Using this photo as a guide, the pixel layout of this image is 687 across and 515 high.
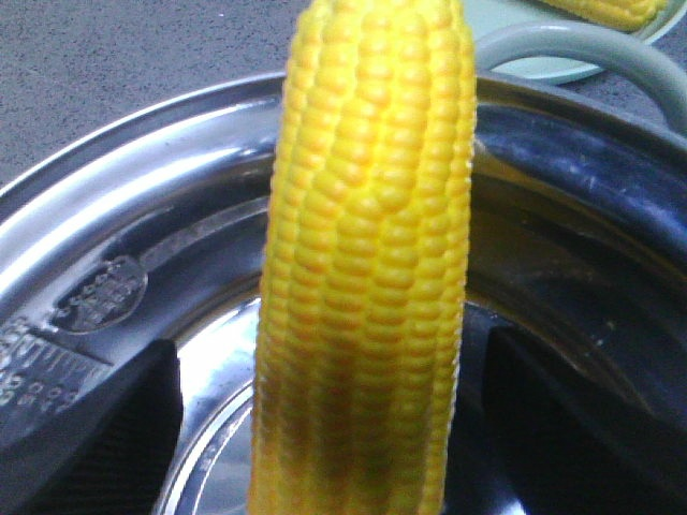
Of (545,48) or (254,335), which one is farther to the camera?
(254,335)

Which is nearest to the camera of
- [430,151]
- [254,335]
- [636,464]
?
[636,464]

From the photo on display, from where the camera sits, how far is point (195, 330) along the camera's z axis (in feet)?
0.59

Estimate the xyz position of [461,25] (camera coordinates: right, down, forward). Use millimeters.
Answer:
(25, -40, 100)

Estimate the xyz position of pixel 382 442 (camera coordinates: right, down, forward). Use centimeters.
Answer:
(1.1, 4.1, 10.7)

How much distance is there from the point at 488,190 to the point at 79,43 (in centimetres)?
32.1

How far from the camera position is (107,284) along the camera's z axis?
0.505ft

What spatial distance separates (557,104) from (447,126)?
0.05 metres

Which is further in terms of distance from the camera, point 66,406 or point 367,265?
point 66,406

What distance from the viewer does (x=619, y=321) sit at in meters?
0.14

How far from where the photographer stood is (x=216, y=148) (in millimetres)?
143

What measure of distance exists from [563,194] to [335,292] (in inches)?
2.63

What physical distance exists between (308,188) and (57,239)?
7.7cm

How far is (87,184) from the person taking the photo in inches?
5.51

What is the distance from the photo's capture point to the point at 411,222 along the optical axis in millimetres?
99

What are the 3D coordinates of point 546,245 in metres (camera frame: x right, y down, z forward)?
(0.060, 0.002, 0.143)

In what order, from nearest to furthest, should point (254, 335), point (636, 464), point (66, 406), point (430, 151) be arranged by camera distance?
point (636, 464), point (430, 151), point (66, 406), point (254, 335)

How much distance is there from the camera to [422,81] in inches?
3.79

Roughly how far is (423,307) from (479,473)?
0.321 ft

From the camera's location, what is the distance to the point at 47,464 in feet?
0.23

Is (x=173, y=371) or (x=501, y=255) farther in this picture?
(x=501, y=255)

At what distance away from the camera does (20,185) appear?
0.14 metres

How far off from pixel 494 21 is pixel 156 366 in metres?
0.28
